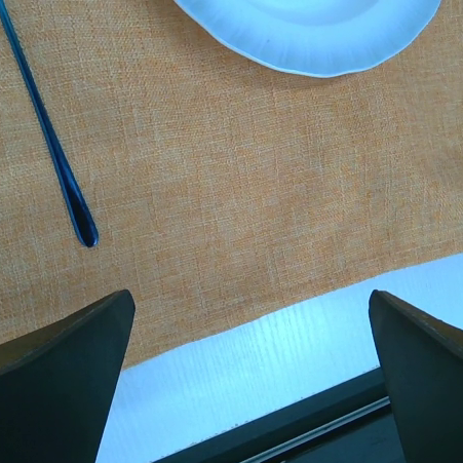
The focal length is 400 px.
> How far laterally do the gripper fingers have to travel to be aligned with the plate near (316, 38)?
38 mm right
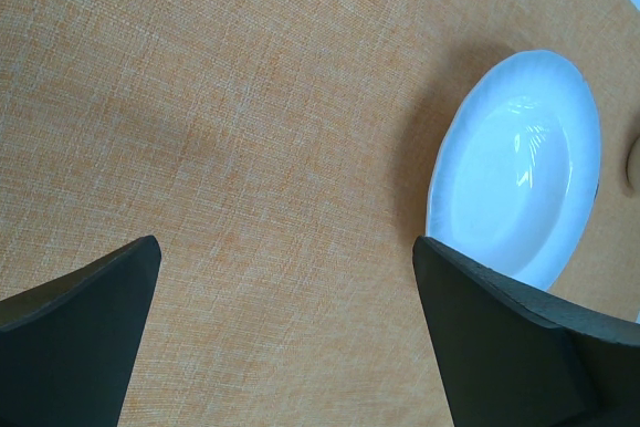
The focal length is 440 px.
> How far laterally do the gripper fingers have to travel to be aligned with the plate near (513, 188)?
187 mm right
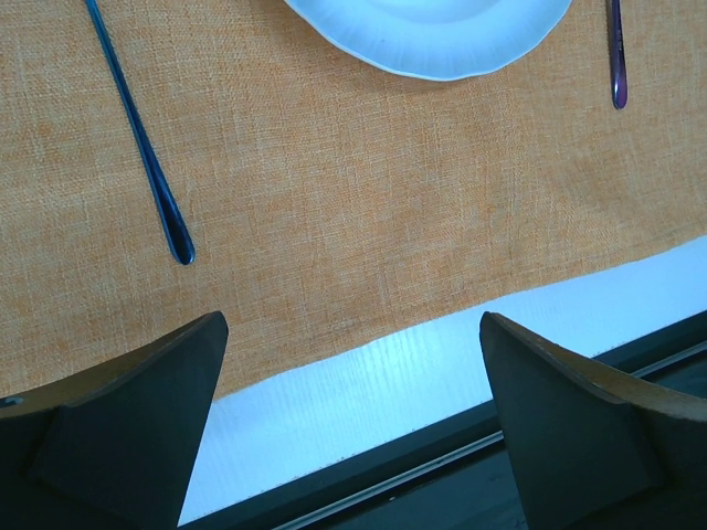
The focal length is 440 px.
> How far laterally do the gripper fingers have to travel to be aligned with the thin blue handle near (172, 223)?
96 mm left
